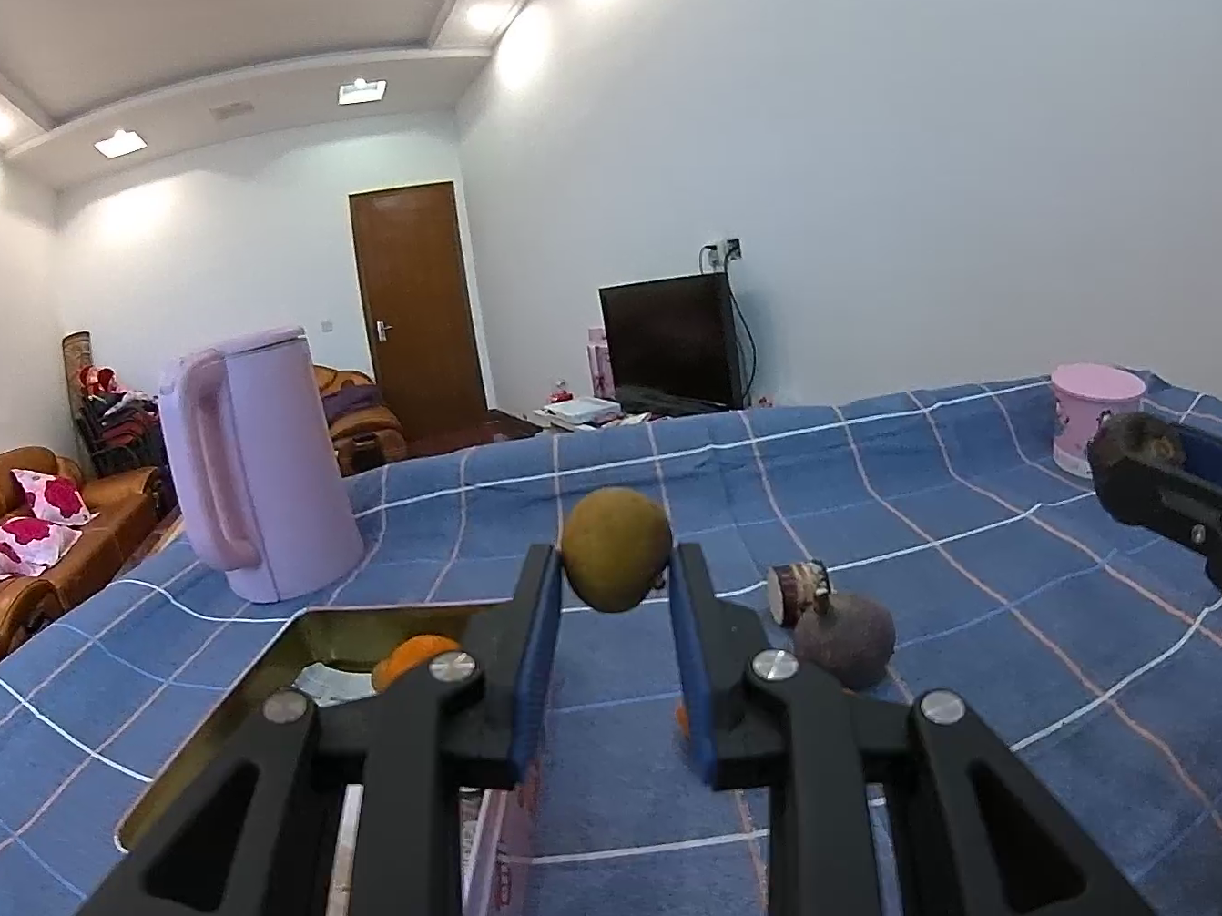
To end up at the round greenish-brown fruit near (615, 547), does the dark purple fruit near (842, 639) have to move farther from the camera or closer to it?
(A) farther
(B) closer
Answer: B
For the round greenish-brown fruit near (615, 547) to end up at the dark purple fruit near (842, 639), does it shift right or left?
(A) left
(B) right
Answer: B
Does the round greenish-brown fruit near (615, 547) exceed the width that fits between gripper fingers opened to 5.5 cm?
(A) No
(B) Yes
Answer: A
